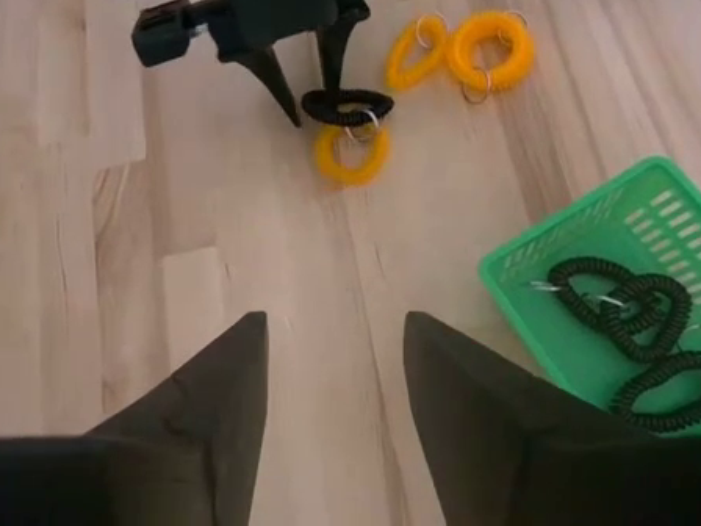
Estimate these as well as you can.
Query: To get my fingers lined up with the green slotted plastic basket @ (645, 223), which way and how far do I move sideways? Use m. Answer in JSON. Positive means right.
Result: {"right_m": 0.193}
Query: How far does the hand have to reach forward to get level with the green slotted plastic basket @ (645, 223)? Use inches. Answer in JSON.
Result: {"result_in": 7.0}
